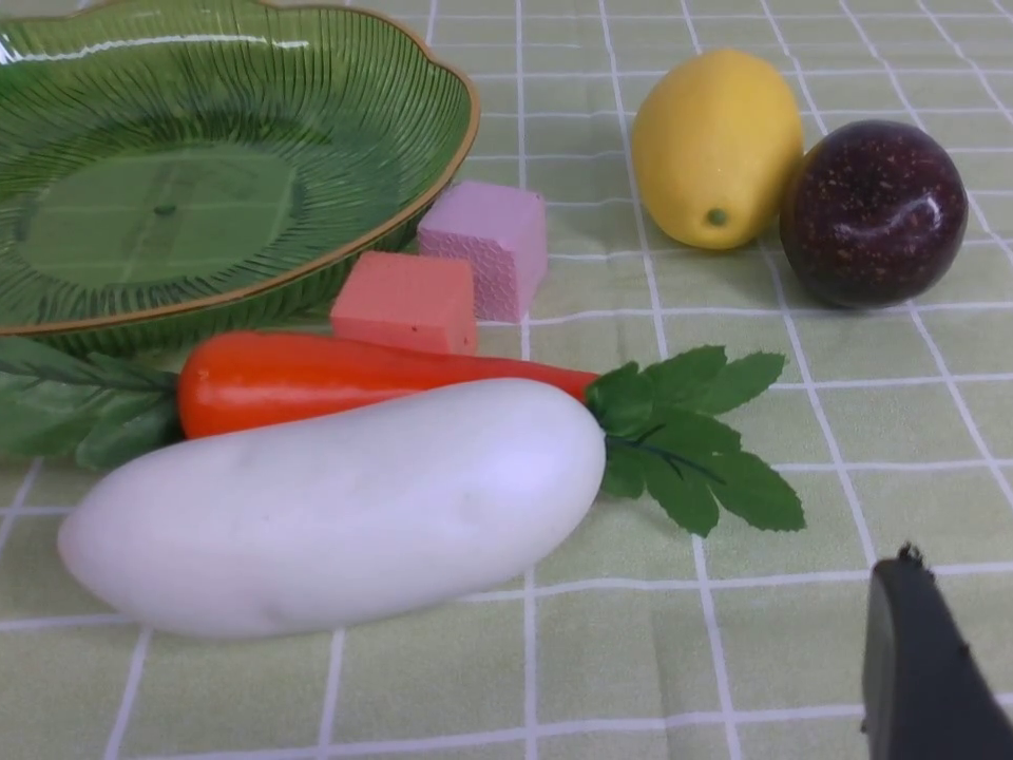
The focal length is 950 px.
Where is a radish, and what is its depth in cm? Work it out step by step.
Position in the image: (317, 524)
Edges: (72, 574), (606, 462)
Span in pixels = sqrt((606 - 72)**2 + (574 - 462)**2) = 546 px
True span ~ 13.0 cm
Distance from the camera = focal length * true span / span in pixels = 950 * 13.0 / 546 = 22.6 cm
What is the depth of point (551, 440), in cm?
24.0
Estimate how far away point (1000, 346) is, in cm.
34.1
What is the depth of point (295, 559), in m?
0.22
